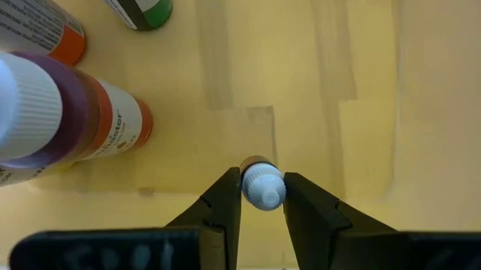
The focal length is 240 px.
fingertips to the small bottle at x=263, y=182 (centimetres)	2.4
